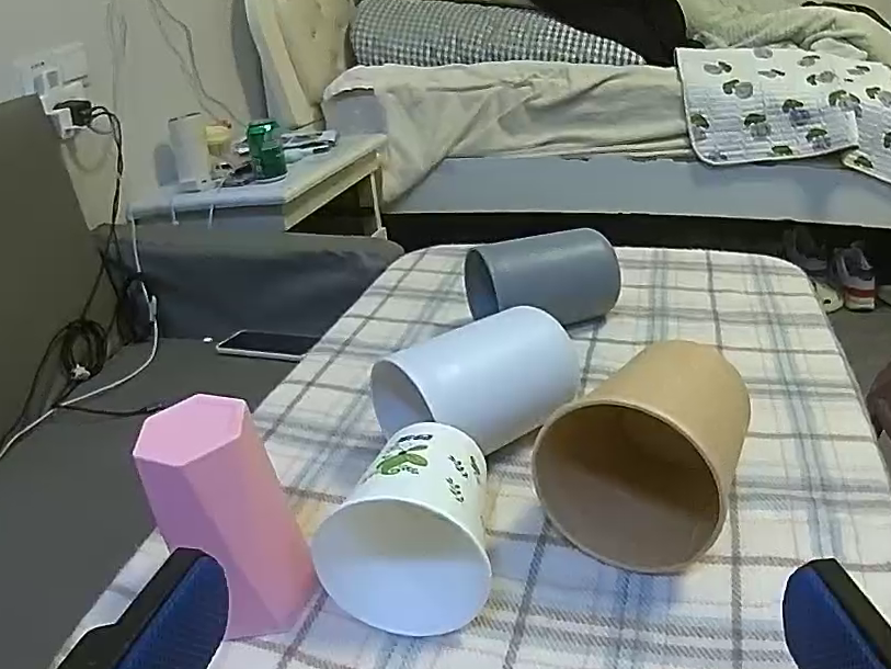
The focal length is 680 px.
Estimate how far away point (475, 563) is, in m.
0.253
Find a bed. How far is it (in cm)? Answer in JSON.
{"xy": [674, 132], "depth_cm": 144.5}
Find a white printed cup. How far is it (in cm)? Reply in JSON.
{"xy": [410, 536], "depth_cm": 25.2}
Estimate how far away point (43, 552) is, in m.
0.580
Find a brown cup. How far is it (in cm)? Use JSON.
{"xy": [644, 471], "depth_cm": 35.4}
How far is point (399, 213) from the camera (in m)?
1.648
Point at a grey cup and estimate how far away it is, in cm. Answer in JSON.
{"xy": [540, 274], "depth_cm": 46.9}
